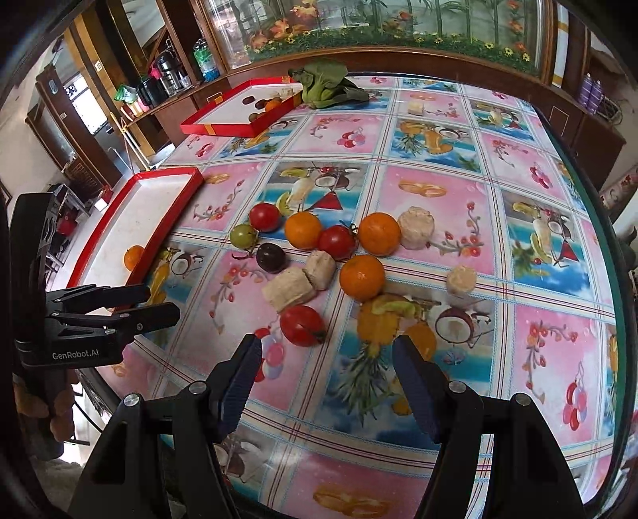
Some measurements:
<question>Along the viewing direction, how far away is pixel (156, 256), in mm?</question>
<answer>271 millimetres</answer>
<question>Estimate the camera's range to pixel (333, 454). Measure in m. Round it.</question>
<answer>0.14 metres</answer>
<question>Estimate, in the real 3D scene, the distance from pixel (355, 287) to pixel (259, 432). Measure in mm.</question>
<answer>134 millimetres</answer>
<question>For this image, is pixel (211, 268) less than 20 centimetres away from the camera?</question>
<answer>no</answer>
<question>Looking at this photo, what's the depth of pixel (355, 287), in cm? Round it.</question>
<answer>18 centimetres</answer>
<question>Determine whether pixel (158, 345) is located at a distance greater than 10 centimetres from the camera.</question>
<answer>yes</answer>
